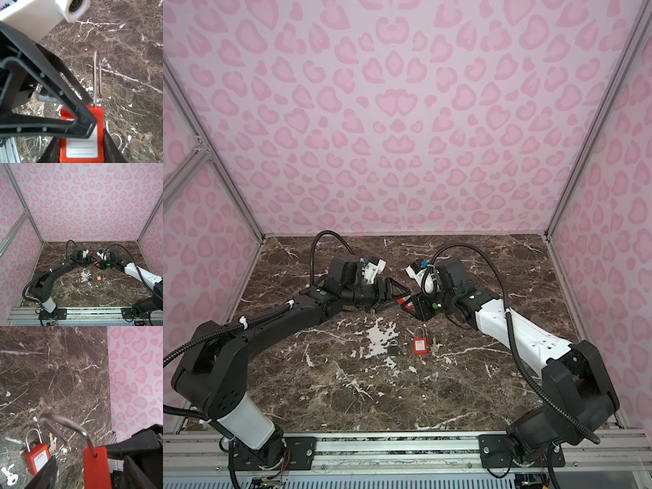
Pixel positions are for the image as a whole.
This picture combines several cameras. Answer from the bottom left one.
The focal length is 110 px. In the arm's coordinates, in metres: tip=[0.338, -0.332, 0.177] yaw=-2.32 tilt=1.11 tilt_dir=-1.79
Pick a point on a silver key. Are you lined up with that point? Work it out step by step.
Silver key: at (52, 446)
Spot straight below the gripper: (88, 462)
Offset right in the image ≈ 0.106 m (as if seen from straight overhead; perspective puts the point's pixel left of the landing spot)
Offset up in the image ≈ -0.053 m (as if seen from straight overhead; perspective puts the point's pixel above the landing spot)
Image right, in the arm's axes = (cos(yaw), sin(yaw)) = (cos(-2.32), sin(-2.32)) = (-0.681, -0.732)
Image up, in the arm's axes = (-sin(yaw), cos(yaw)) = (0.732, -0.681)
Move = offset right × image right + offset up × image up = 0.106 × (-0.681, -0.732) + (-0.053) × (0.732, -0.681) = (-0.111, -0.041) m
Goal = tip + move = (0.338, -0.332) + (-0.111, -0.041) = (0.227, -0.373) m
Length of the move = √((-0.111)² + (-0.041)²) = 0.118 m
Lined up (within 0.02 m)? 0.118 ≥ 0.02, so no
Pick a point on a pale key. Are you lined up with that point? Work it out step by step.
Pale key: at (10, 476)
Spot straight below the gripper: (88, 462)
Offset right in the image ≈ 0.015 m (as if seen from straight overhead; perspective puts the point's pixel left of the landing spot)
Offset up in the image ≈ -0.071 m
Image right, in the arm's axes = (cos(yaw), sin(yaw)) = (cos(-2.32), sin(-2.32)) = (-0.681, -0.732)
Image up, in the arm's axes = (-sin(yaw), cos(yaw)) = (0.732, -0.681)
Move = offset right × image right + offset up × image up = 0.015 × (-0.681, -0.732) + (-0.071) × (0.732, -0.681) = (-0.062, 0.037) m
Goal = tip + move = (0.338, -0.332) + (-0.062, 0.037) = (0.276, -0.295) m
Length of the move = √((-0.062)² + 0.037²) = 0.072 m
Lined up (within 0.02 m)? 0.072 ≥ 0.02, so no
